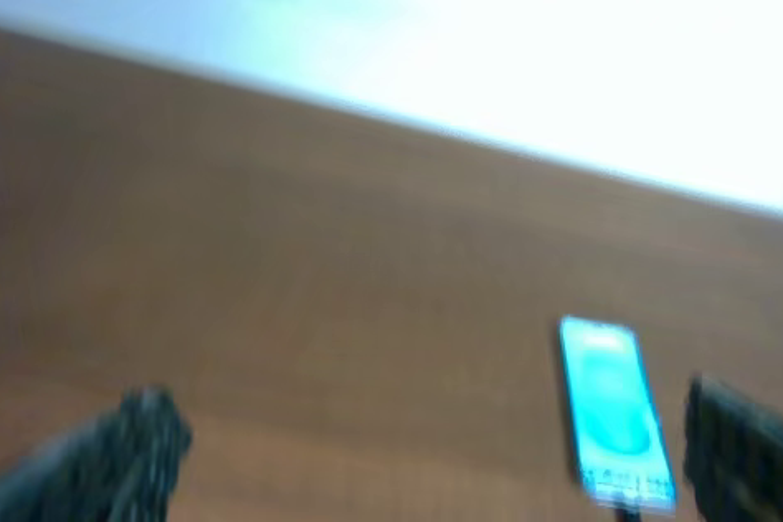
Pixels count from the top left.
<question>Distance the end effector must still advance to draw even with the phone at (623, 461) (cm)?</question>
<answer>Roughly 19.1 cm.</answer>
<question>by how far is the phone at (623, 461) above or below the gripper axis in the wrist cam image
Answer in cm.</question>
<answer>24.0 cm down.</answer>
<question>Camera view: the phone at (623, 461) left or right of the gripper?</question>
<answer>Right.</answer>
